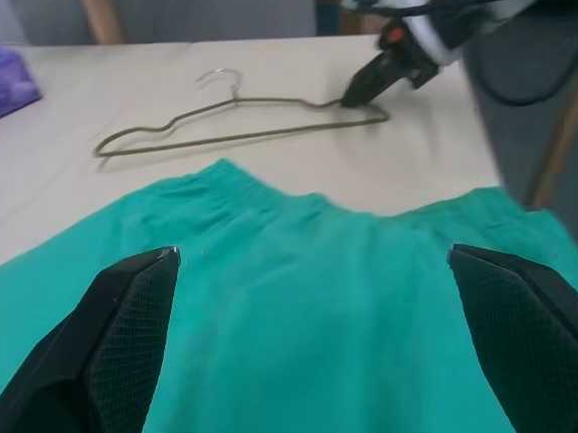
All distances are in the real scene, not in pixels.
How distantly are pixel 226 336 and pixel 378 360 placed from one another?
69 mm

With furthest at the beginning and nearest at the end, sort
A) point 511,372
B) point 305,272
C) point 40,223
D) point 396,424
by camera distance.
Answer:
point 40,223 > point 305,272 > point 396,424 > point 511,372

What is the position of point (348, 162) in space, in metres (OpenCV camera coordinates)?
(0.049, -0.045, 0.332)

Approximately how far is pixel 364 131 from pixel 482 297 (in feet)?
0.973

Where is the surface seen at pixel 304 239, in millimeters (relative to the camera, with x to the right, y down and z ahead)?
(8, 13, 224)

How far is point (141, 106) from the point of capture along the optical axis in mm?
443

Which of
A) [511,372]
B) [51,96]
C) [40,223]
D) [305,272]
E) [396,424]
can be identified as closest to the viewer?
[511,372]

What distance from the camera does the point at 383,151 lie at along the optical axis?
1.122 ft

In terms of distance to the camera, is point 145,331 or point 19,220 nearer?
point 145,331

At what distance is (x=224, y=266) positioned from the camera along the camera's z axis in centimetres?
23.2

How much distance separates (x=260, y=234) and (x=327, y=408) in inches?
4.44

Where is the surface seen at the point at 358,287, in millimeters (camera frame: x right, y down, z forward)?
(33, 34, 190)

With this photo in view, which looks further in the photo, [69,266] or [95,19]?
[95,19]

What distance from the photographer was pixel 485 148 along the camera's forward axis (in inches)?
13.29

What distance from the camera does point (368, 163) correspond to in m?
0.329

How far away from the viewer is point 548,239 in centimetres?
23.0

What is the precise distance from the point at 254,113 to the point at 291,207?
17.4cm

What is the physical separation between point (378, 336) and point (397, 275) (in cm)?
3.2

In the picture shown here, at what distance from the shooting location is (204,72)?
505 mm

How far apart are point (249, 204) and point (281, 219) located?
36 millimetres

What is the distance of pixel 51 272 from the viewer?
0.248 meters

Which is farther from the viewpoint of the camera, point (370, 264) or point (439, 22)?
point (439, 22)

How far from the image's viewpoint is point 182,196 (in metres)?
0.295
